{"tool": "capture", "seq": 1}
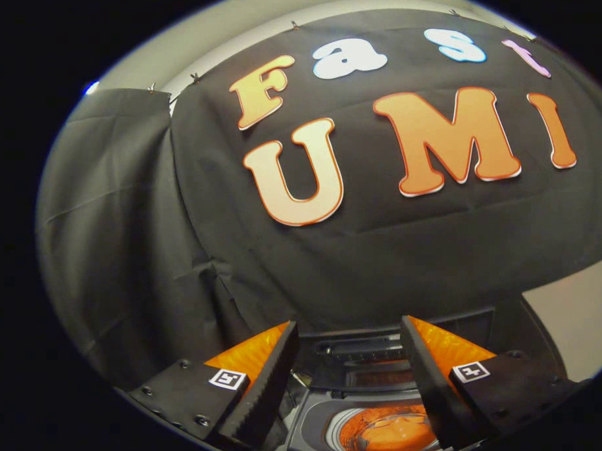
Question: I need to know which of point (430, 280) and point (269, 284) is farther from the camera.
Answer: point (269, 284)

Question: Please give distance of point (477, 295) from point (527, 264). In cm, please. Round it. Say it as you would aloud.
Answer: nineteen centimetres

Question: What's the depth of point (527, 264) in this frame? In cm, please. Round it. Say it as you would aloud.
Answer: thirty-four centimetres

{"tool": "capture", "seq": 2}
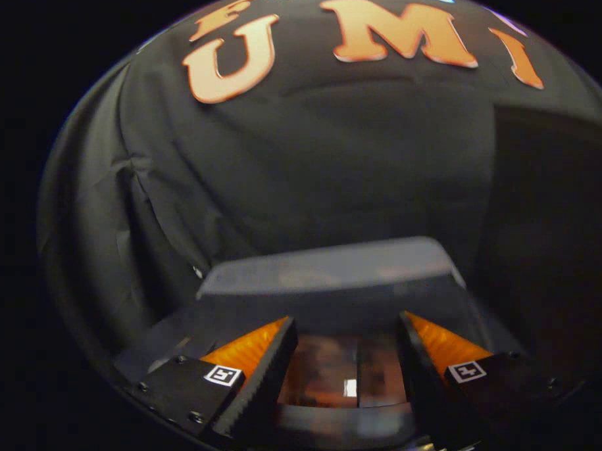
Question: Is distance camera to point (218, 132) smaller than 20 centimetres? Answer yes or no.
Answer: no

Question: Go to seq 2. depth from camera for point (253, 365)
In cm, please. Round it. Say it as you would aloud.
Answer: nine centimetres

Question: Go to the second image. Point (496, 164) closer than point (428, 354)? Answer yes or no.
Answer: no

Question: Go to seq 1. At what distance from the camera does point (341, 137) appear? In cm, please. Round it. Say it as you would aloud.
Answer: fifty-four centimetres

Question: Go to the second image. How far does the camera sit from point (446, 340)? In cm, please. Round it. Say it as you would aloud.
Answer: nine centimetres

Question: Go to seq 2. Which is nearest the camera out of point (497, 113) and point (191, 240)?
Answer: point (497, 113)

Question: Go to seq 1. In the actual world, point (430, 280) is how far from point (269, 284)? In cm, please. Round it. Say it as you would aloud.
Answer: fifty-four centimetres

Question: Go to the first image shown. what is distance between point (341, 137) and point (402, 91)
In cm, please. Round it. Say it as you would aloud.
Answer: twenty-four centimetres

